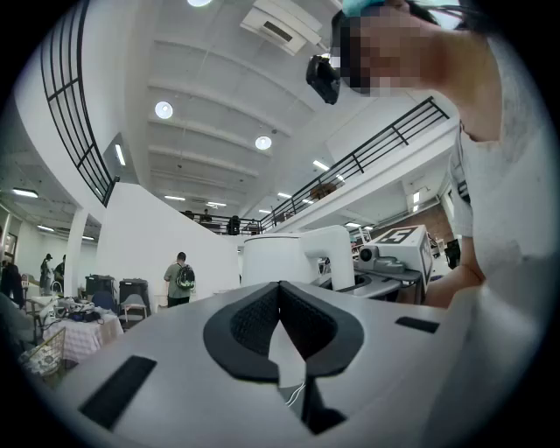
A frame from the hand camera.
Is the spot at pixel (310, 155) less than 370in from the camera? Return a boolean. True
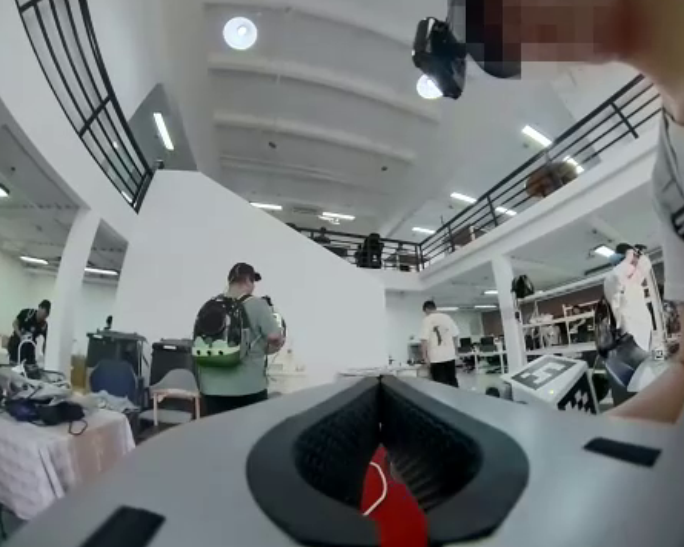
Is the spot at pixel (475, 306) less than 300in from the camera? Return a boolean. True
